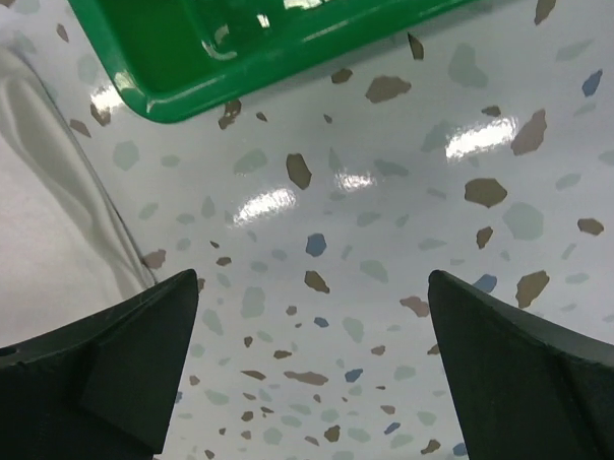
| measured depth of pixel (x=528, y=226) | 20.8 cm |
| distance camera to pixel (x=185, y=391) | 31.3 cm |
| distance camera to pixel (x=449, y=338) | 12.5 cm |
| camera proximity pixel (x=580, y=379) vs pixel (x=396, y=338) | pixel (x=580, y=379) |
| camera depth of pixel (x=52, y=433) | 6.9 cm |
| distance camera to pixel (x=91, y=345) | 8.1 cm |
